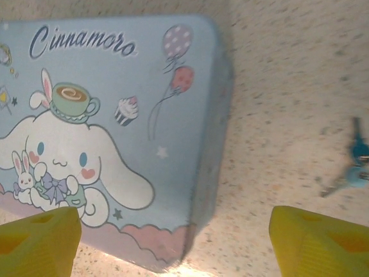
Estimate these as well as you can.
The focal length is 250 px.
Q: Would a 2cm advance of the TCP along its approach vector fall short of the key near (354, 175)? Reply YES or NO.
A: YES
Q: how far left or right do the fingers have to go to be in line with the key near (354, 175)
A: right 11.4cm
